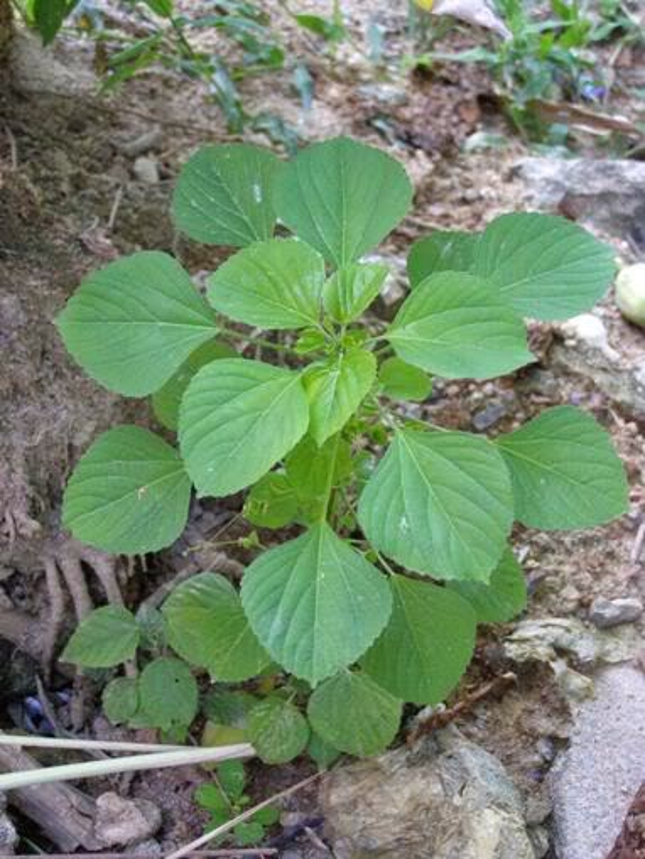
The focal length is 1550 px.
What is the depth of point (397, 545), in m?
0.785
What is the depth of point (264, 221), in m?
0.911
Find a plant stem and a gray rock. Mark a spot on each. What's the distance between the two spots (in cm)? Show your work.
Plant stem: at (330, 478), depth ≈ 85.7 cm
Gray rock: at (125, 821), depth ≈ 94.1 cm
Gap in the image plane ≈ 24.4 cm
Depth gap = 94.1 − 85.7 = 8.4 cm
Straight-line distance = √(gap in the image plane² + depth gap²) = √(24.4² + 8.4²) = 25.8 cm
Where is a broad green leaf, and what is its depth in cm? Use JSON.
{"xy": [135, 323], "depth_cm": 85.9}
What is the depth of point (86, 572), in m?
1.023
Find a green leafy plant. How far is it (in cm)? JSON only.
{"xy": [331, 437], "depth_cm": 85.3}
